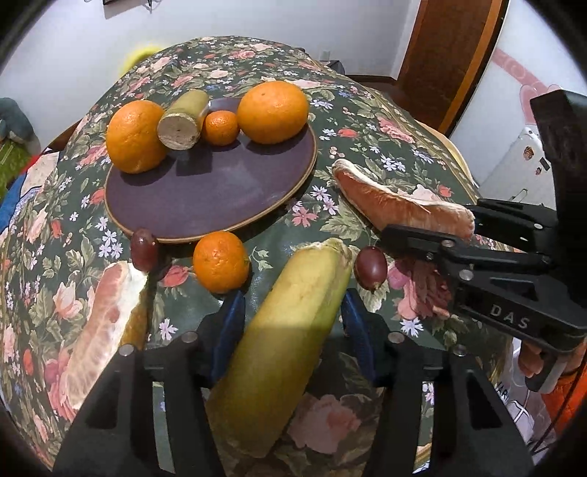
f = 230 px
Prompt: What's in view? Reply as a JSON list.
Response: ["plate", "orange fruits", "pale yellow-green stick", "pinkish fruit wedges", "small dark red fruits", "floral tablecloth", "black grippers", "hand"]

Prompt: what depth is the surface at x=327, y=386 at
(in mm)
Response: 95 mm

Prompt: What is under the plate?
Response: a floral tablecloth

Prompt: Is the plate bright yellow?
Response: No, it's dark purple.

